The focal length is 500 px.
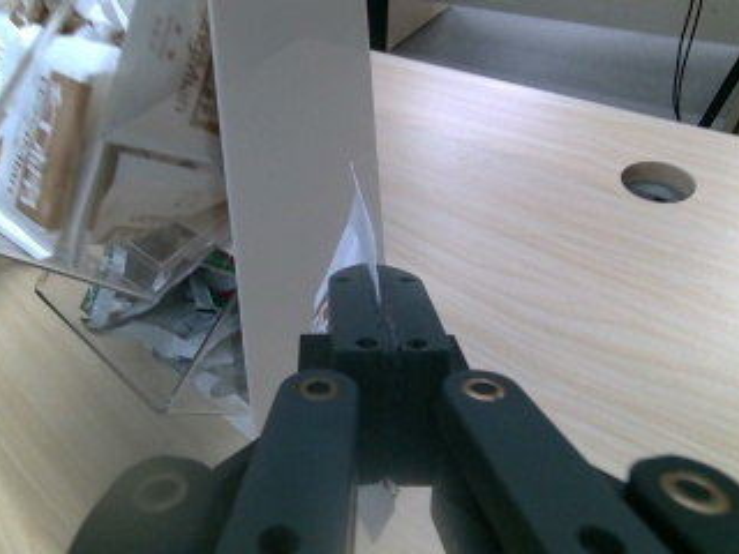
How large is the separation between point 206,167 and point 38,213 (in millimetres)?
58

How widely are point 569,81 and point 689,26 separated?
34.8 cm

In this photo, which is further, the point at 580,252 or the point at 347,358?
the point at 580,252

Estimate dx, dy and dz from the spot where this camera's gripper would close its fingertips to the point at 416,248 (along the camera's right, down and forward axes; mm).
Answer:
(35, -30, 258)

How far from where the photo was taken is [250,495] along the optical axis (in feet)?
0.168

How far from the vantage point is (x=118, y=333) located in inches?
10.15

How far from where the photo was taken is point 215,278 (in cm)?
27.4

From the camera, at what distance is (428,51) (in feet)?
6.376

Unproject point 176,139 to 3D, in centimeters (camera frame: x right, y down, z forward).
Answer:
(-6.4, -4.6, 16.2)

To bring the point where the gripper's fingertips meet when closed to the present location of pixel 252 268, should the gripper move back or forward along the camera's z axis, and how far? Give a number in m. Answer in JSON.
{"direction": "forward", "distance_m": 0.096}

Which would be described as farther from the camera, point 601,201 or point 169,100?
point 601,201

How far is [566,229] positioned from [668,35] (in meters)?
1.442

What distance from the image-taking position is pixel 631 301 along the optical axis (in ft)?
1.065

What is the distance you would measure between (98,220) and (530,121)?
0.406 m

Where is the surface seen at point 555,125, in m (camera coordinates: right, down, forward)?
(0.162, -0.133, 0.455)

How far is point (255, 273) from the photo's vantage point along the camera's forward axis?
0.694 feet

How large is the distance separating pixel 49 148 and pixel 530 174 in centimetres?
35.8

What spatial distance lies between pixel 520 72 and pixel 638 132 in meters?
1.487

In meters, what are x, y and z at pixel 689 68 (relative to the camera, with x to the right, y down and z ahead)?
(0.883, -0.581, 1.466)

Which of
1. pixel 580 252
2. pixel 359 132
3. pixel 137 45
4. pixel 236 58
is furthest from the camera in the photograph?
pixel 580 252

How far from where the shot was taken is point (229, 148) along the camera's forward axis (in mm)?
171

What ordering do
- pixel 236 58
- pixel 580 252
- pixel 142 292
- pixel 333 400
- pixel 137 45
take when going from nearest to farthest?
pixel 333 400 < pixel 137 45 < pixel 236 58 < pixel 142 292 < pixel 580 252

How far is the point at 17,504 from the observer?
0.873ft

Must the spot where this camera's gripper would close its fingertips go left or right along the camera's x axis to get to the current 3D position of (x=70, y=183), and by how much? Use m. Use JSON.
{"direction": "left", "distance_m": 0.087}

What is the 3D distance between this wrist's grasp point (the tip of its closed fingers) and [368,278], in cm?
0.9

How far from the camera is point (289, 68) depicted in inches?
7.07

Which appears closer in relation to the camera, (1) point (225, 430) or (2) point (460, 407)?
(2) point (460, 407)
